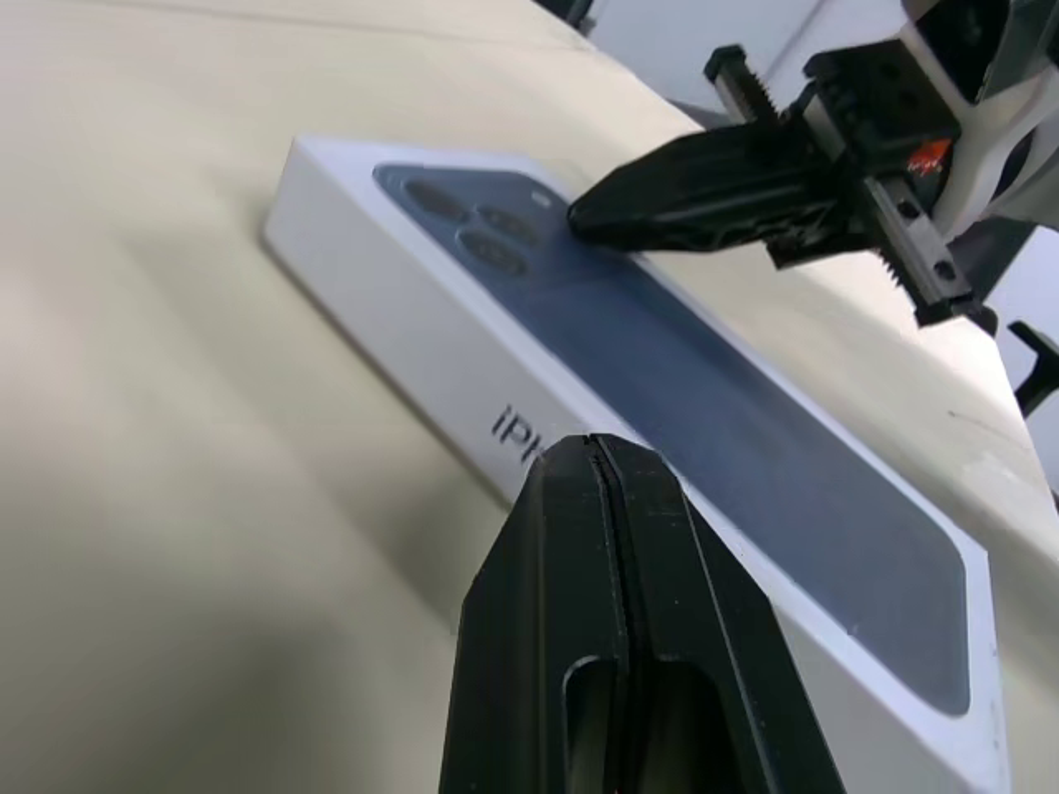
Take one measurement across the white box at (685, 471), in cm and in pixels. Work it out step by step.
Actual size ≈ 18.1 cm
Opposite edges: (301, 139), (1005, 748)
Size in pixels = √((1005 - 301)² + (748 - 139)²) = 931 px
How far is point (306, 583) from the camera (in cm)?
10.4
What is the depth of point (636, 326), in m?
0.16
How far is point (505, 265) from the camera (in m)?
0.15
